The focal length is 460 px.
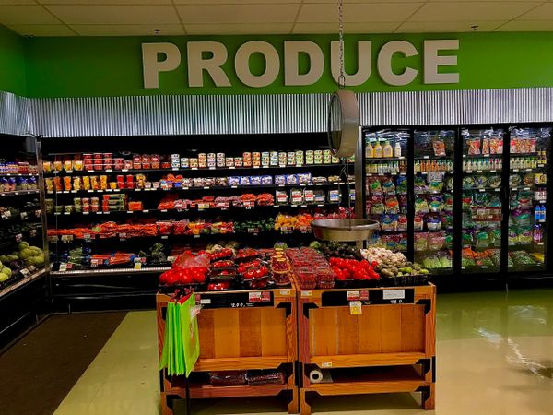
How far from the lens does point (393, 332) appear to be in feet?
12.0

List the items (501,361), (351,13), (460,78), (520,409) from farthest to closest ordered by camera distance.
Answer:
1. (460,78)
2. (351,13)
3. (501,361)
4. (520,409)

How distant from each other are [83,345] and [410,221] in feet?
14.7

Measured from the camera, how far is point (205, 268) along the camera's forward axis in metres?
3.85

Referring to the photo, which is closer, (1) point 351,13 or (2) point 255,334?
(2) point 255,334

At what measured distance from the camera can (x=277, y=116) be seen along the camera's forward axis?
243 inches

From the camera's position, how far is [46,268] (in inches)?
238

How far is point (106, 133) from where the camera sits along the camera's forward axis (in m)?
6.09

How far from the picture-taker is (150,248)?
6.41 m

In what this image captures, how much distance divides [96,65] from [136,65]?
1.79ft

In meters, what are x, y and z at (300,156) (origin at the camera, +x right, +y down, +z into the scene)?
(0.33, -0.70, 6.35)

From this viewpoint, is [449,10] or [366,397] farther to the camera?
[449,10]

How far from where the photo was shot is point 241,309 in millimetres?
3594

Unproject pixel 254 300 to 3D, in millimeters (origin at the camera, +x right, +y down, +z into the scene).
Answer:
(-165, 707, 3539)

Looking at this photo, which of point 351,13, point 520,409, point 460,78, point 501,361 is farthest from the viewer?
point 460,78

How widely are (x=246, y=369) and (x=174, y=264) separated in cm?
110

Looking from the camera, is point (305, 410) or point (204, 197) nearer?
point (305, 410)

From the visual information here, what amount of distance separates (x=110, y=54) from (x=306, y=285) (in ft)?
15.2

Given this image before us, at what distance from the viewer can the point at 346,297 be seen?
11.6 feet

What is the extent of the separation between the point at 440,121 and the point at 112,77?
4551 mm

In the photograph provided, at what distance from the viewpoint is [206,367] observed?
3.52 metres

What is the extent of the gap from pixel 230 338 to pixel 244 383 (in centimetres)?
36

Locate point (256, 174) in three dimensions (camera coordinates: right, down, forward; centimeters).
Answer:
(-28, -47, 664)
